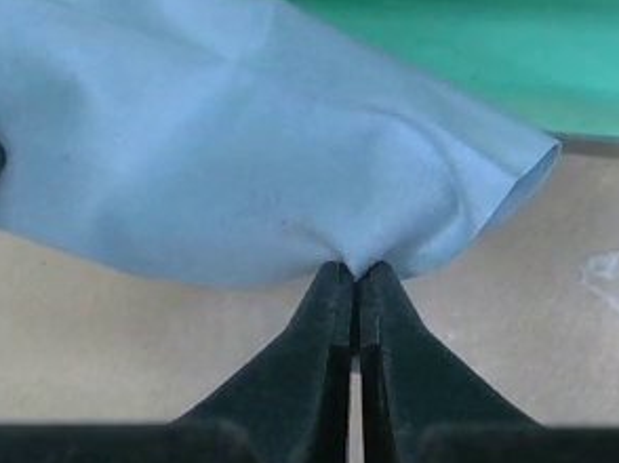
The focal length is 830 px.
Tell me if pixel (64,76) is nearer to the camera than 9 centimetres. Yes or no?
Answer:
No.
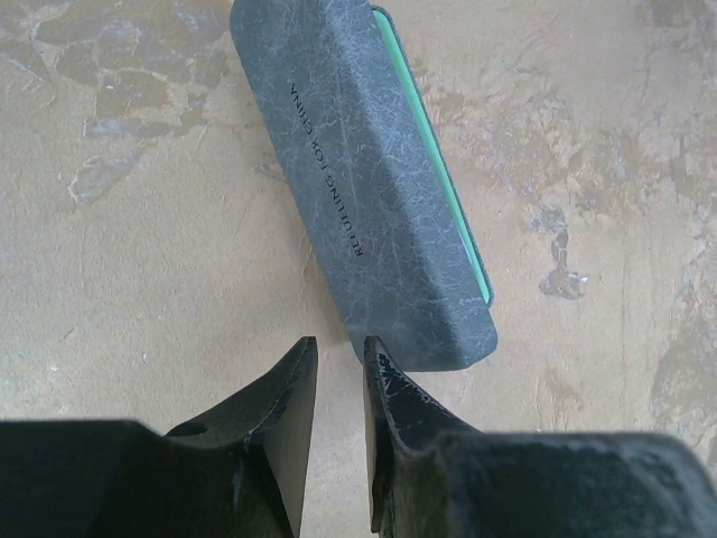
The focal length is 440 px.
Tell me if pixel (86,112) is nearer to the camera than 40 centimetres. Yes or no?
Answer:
Yes.
